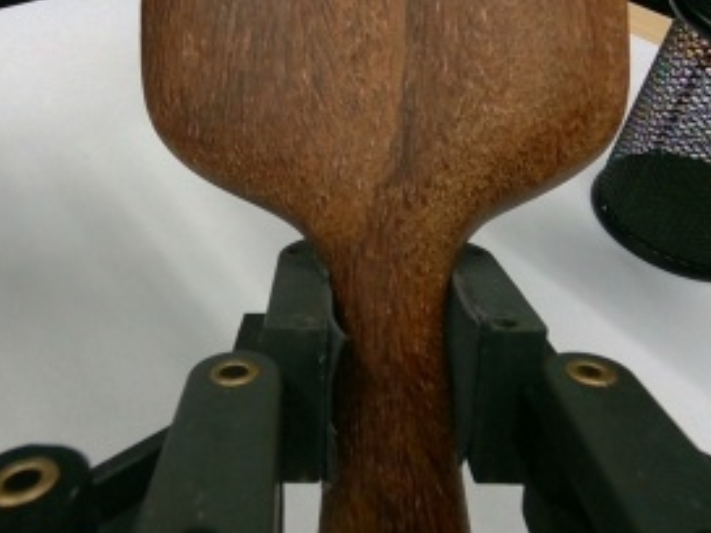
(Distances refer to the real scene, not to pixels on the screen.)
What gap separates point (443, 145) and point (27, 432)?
0.172 meters

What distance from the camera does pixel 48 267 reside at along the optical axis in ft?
0.752

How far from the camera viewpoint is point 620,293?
0.782 ft

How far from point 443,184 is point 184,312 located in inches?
6.27

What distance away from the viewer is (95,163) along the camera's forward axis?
0.901 feet

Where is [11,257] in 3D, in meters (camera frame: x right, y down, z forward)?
(-0.144, -0.004, 0.232)

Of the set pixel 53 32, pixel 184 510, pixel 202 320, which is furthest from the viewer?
pixel 53 32

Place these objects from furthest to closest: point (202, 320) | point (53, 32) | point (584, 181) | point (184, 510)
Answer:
point (53, 32) > point (584, 181) > point (202, 320) > point (184, 510)

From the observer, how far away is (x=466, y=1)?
0.274 ft

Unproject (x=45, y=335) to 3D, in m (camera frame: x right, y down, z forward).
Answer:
(-0.116, 0.026, 0.208)

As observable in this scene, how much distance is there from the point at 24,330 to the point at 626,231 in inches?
9.87

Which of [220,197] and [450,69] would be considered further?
[220,197]

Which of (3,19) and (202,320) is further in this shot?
(3,19)

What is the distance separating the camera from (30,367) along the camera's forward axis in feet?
0.652

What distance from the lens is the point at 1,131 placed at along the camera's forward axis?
287 mm

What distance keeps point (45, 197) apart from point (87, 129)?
0.176 feet

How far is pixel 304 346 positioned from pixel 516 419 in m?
0.028

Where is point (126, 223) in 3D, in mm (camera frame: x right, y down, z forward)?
(-102, -19, 249)

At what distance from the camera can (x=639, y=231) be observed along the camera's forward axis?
0.248 metres

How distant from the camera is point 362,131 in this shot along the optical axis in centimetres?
8.4

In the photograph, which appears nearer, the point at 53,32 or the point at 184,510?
the point at 184,510

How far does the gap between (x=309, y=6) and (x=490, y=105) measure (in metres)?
0.031

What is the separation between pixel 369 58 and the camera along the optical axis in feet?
0.275
